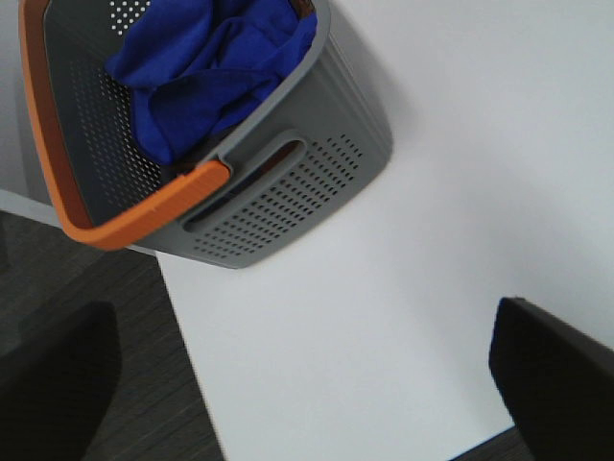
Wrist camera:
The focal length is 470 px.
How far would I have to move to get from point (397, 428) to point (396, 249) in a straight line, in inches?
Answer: 5.9 in
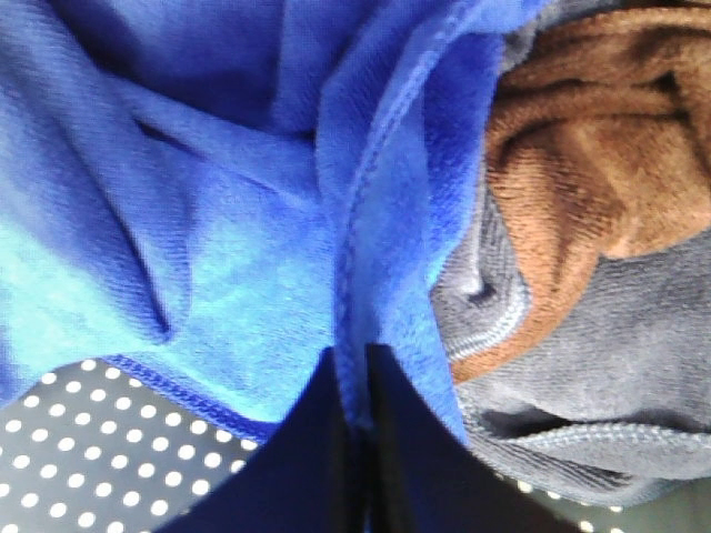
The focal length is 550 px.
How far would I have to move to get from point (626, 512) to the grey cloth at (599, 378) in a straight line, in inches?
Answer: 2.7 in
